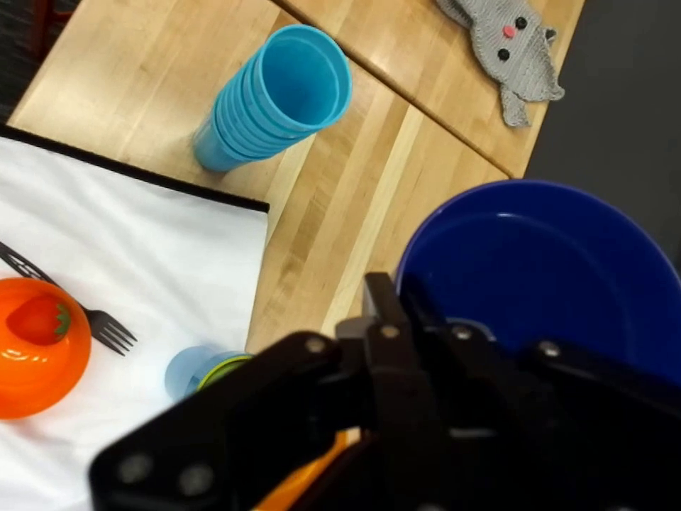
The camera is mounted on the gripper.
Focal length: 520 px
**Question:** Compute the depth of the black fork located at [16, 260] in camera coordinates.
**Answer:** 18.2 in

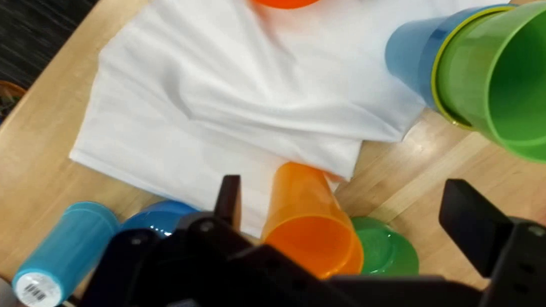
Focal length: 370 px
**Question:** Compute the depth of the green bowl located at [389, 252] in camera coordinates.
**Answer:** 18.2 in

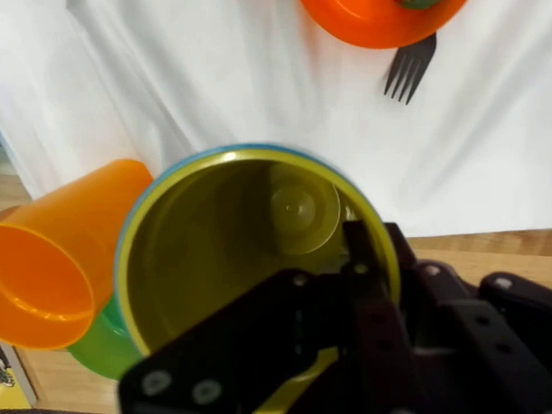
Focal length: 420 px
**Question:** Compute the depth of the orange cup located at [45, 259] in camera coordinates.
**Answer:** 11.7 in

